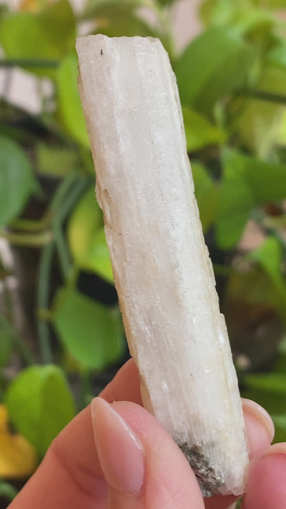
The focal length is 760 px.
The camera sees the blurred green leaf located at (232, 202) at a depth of twelve inches.
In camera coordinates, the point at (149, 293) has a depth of eight inches.
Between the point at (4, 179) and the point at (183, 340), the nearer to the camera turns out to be the point at (183, 340).
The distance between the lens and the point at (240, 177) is twelve inches.
